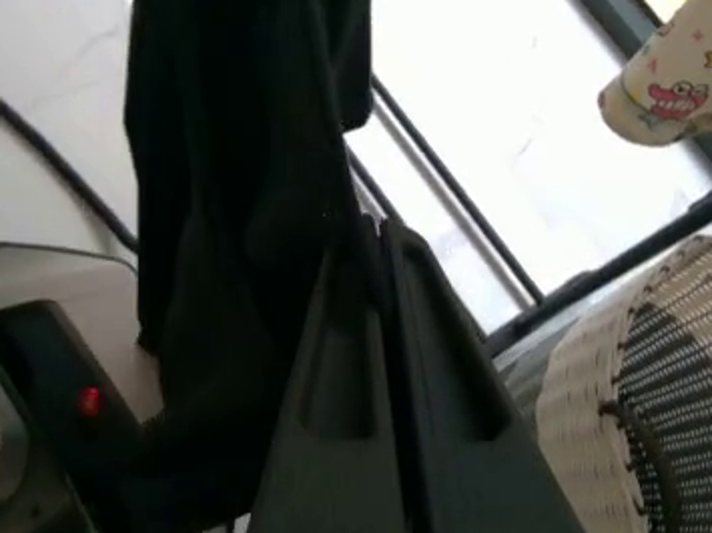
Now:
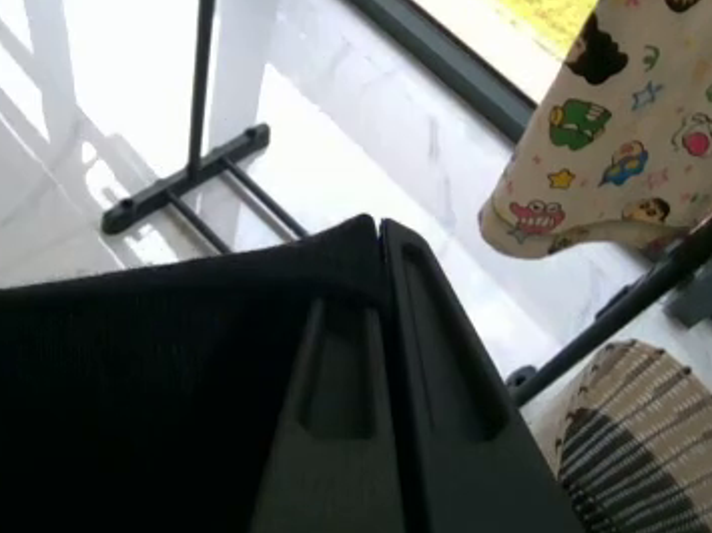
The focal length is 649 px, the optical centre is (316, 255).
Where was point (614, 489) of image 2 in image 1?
[661, 392]
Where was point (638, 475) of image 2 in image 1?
[690, 380]
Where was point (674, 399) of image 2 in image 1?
out of view
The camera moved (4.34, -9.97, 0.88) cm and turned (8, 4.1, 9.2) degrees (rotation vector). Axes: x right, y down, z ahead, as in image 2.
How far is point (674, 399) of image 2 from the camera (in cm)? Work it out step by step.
Match in image 1: out of view, so can't triangulate
Depth ≈ 90.0 cm
